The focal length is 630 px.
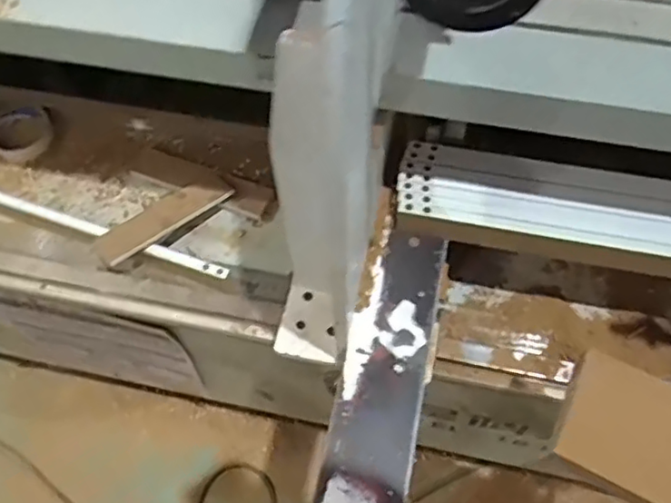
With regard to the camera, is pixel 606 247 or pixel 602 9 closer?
pixel 602 9

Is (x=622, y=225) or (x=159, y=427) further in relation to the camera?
(x=159, y=427)

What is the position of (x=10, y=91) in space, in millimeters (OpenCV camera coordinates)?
(-481, -237, 928)

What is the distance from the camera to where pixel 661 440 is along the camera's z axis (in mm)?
514

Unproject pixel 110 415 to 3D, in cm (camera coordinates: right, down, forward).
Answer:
(-43.5, 31.7, 121.4)

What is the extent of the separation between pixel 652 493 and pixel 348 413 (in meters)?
0.252

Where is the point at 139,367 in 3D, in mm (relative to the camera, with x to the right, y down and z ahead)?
(-324, 191, 1039)

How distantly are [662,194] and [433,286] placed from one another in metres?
0.239

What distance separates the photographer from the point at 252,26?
1.752 feet

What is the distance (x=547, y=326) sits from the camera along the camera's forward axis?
2.376 ft

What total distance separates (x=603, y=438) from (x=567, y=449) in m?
0.031

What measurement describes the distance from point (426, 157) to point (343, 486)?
0.330 meters

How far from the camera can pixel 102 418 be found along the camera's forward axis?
1.212 meters

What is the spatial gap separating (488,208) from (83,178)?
53.6 cm

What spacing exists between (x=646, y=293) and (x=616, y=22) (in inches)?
14.05

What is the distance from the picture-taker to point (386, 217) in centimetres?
67.5

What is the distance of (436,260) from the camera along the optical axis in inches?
25.03

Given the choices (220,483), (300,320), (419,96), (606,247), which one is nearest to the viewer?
(419,96)

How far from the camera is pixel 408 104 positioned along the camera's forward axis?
534 millimetres

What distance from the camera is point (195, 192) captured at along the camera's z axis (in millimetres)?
776

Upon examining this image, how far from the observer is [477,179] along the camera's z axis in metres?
0.638

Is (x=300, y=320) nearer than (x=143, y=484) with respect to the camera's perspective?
Yes

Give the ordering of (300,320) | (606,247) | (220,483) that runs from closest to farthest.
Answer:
(606,247), (300,320), (220,483)
